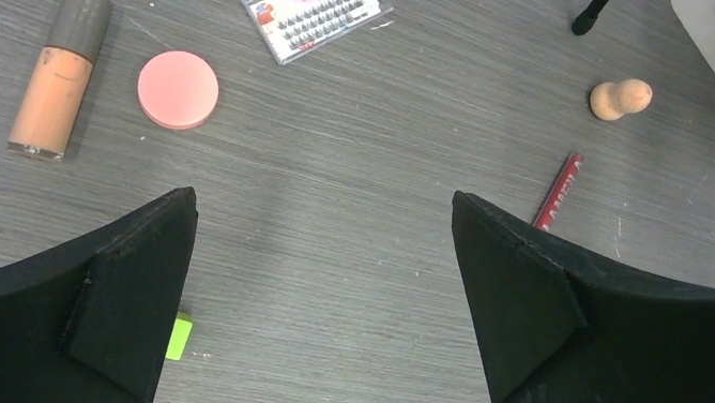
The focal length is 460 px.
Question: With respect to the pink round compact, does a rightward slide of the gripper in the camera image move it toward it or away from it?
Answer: away from it

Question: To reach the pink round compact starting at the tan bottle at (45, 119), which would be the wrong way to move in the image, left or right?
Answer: left

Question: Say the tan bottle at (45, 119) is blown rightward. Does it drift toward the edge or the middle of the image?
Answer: the middle

